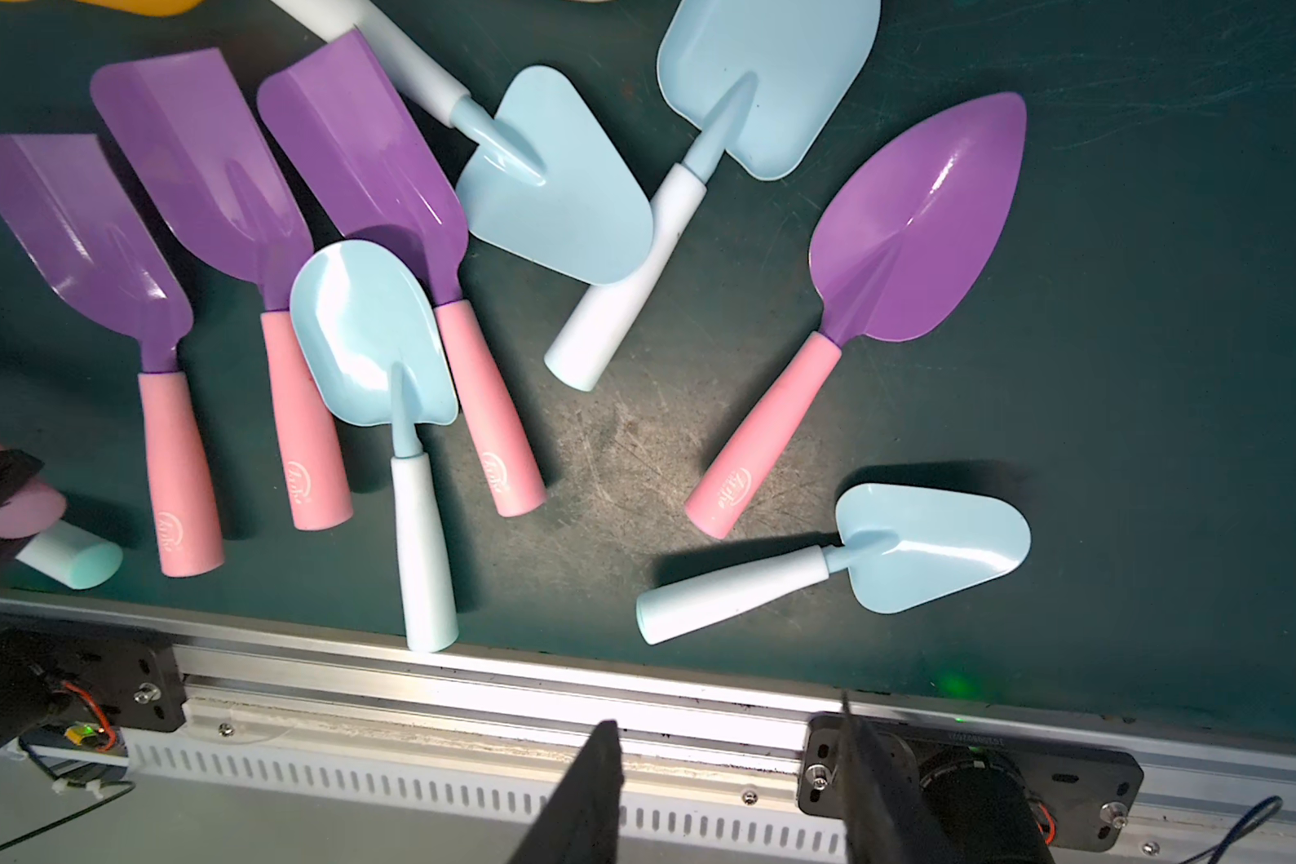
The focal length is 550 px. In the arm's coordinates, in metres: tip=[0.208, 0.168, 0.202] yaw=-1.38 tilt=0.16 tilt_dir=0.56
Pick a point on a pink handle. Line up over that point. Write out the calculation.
Pink handle: at (748, 458)
Going straight down, the gripper lands at: (743, 445)
Gap right in the image ≈ 0.002 m
Gap up in the image ≈ -0.005 m
Image right, in the arm's axes = (cos(yaw), sin(yaw)) = (cos(-1.38), sin(-1.38)) = (0.190, -0.982)
Image up, in the arm's axes = (-sin(yaw), cos(yaw)) = (0.982, 0.190)
Move = gap right × image right + gap up × image up = 0.002 × (0.190, -0.982) + (-0.005) × (0.982, 0.190) = (-0.005, -0.003) m
Target = tip + move = (0.208, 0.168) + (-0.005, -0.003) = (0.203, 0.165) m
Length of the move = √((-0.005)² + (-0.003)²) = 0.006 m
Lined up to begin with (within 0.02 m)? 0.006 < 0.02, so yes
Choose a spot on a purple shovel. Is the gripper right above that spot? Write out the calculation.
Purple shovel: at (906, 237)
Going straight down, the gripper lands at: (743, 445)
Gap right in the image ≈ 0.070 m
Gap up in the image ≈ 0.086 m
Image right, in the arm's axes = (cos(yaw), sin(yaw)) = (cos(-1.38), sin(-1.38)) = (0.190, -0.982)
Image up, in the arm's axes = (-sin(yaw), cos(yaw)) = (0.982, 0.190)
Move = gap right × image right + gap up × image up = 0.070 × (0.190, -0.982) + 0.086 × (0.982, 0.190) = (0.098, -0.052) m
Target = tip + move = (0.208, 0.168) + (0.098, -0.052) = (0.306, 0.116) m
Length of the move = √(0.098² + (-0.052)²) = 0.111 m
Lined up (within 0.02 m)? 0.111 ≥ 0.02, so no
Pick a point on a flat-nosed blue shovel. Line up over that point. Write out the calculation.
Flat-nosed blue shovel: at (927, 542)
Going straight down, the gripper lands at: (743, 445)
Gap right in the image ≈ 0.095 m
Gap up in the image ≈ -0.051 m
Image right, in the arm's axes = (cos(yaw), sin(yaw)) = (cos(-1.38), sin(-1.38)) = (0.190, -0.982)
Image up, in the arm's axes = (-sin(yaw), cos(yaw)) = (0.982, 0.190)
Move = gap right × image right + gap up × image up = 0.095 × (0.190, -0.982) + (-0.051) × (0.982, 0.190) = (-0.032, -0.103) m
Target = tip + move = (0.208, 0.168) + (-0.032, -0.103) = (0.176, 0.065) m
Length of the move = √((-0.032)² + (-0.103)²) = 0.108 m
Lined up to begin with (within 0.02 m)? 0.108 ≥ 0.02, so no
